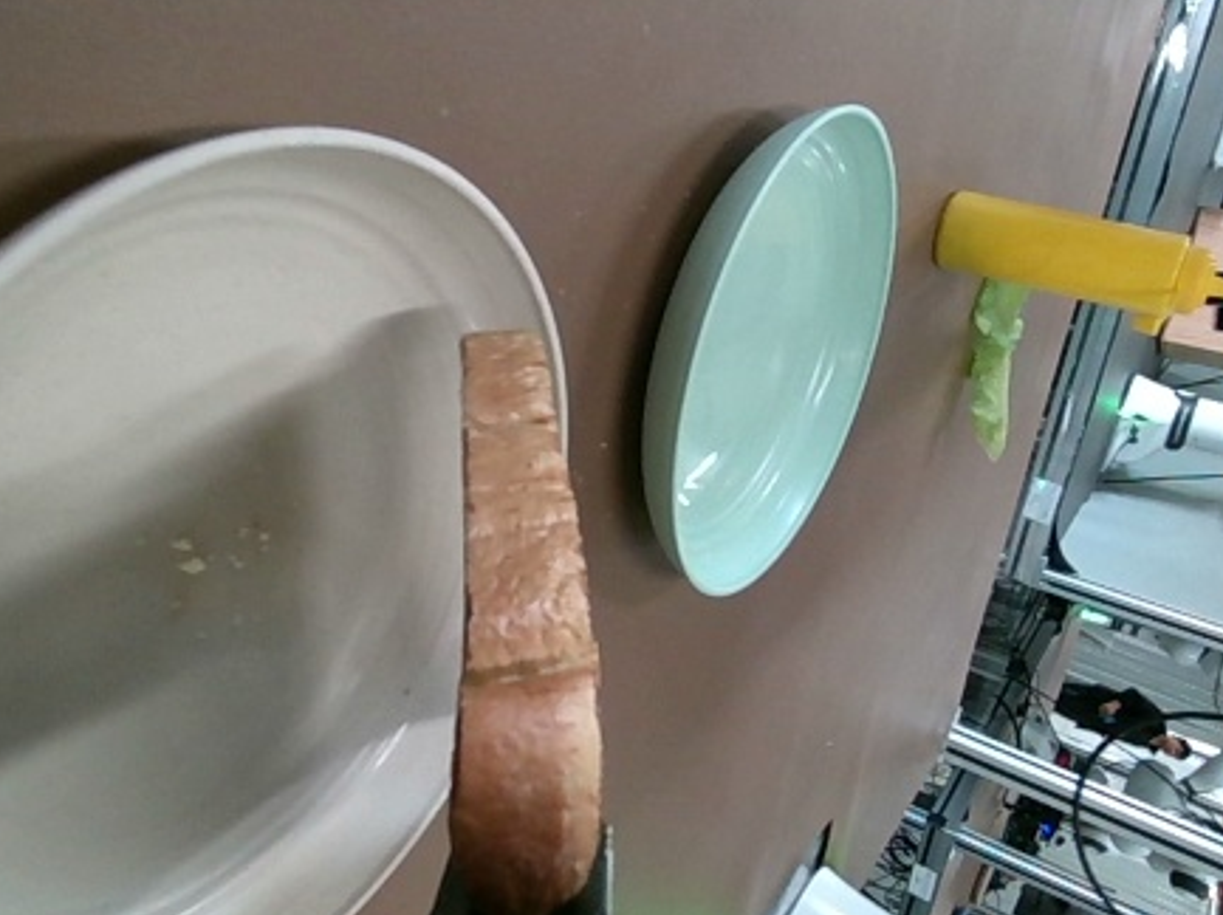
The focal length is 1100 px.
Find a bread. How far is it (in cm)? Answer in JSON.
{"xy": [526, 710], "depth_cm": 14.1}
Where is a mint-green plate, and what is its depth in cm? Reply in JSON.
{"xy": [772, 323], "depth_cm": 45.7}
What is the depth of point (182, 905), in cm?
24.8
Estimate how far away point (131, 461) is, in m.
0.205
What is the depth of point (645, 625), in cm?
46.0
